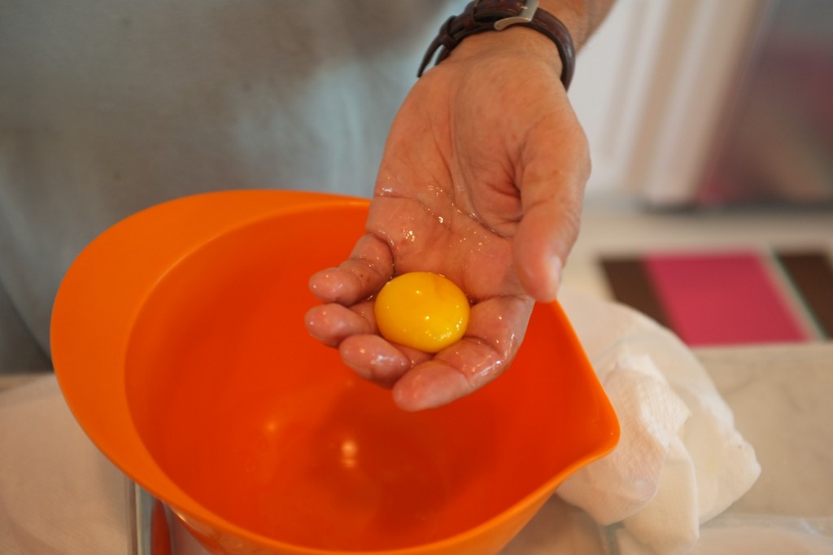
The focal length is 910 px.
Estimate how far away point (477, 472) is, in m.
0.381
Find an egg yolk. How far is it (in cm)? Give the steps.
Position in the image: (421, 311)
Edges: (375, 306), (468, 316)
Size in pixels = √((468 − 375)² + (316 − 306)²) = 94 px
Actual size ≈ 3.8 cm
Distance from the camera = focal length × actual size ÷ size in pixels = 910 × 3.8 ÷ 94 = 36.8 cm
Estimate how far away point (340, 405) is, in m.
0.420
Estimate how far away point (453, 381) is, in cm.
32.6
